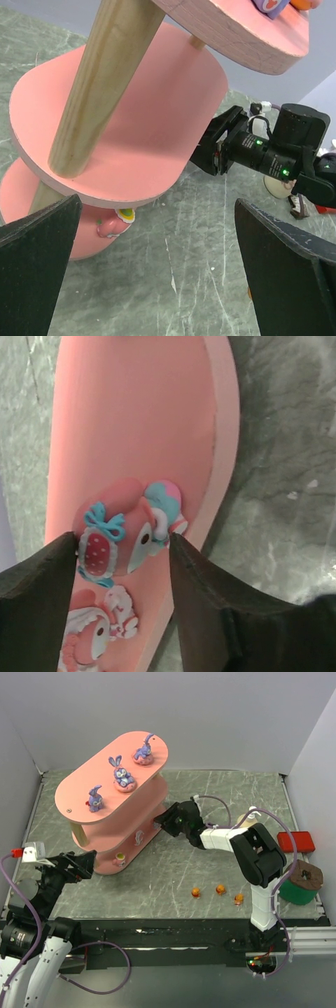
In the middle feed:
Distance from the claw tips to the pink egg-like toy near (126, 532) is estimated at 1.5 cm.
